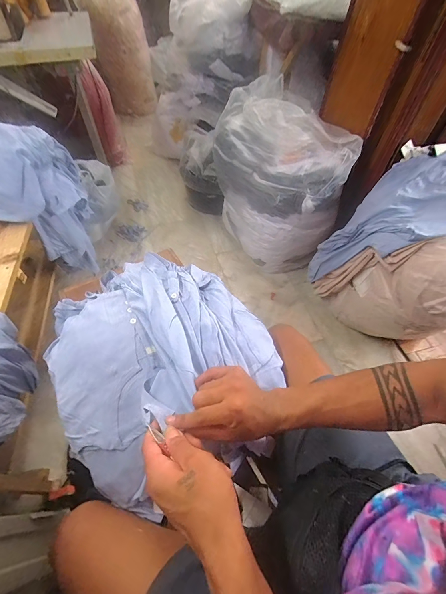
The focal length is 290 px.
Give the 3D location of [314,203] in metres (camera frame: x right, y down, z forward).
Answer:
(0.353, -0.360, 1.101)

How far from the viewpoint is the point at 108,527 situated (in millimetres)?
427

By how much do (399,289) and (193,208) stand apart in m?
1.158

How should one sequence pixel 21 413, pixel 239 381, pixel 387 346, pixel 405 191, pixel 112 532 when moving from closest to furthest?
pixel 239 381 < pixel 112 532 < pixel 21 413 < pixel 405 191 < pixel 387 346

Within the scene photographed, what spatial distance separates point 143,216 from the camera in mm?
1567

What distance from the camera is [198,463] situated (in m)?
0.293

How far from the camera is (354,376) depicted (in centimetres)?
40.3

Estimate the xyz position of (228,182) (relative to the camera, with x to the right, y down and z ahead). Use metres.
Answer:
(0.025, -0.500, 1.241)

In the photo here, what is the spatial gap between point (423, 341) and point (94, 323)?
1.260 m

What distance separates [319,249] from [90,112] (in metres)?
1.368

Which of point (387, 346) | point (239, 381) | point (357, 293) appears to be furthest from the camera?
point (387, 346)

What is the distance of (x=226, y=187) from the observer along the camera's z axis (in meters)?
1.273

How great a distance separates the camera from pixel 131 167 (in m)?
1.835

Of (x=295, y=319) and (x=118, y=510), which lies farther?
(x=295, y=319)

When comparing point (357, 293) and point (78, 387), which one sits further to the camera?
point (357, 293)

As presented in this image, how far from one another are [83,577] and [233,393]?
334 mm

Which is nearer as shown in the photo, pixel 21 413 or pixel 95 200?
pixel 21 413

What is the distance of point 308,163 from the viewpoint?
3.364 ft

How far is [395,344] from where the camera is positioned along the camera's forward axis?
3.824ft

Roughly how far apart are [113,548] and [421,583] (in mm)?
378

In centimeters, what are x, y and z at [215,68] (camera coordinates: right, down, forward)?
(-3.9, -114.0, 141.8)

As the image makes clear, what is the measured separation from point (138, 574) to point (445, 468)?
41.01 inches

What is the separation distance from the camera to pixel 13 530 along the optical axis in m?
0.565
